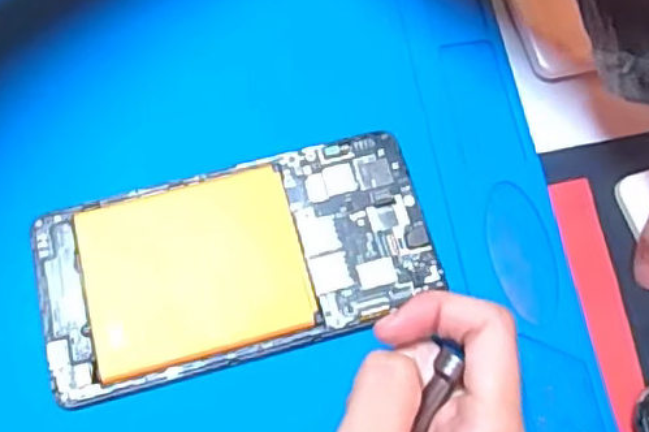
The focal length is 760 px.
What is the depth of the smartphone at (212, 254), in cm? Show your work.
Edge pixels: (41, 324), (424, 216)
Actual size across the view ≈ 15.2 cm
Size in the image = √((424 − 41)² + (324 − 216)²) = 398 px
Depth = focal length × actual size ÷ size in the image = 760 × 15.2 ÷ 398 = 29.0 cm
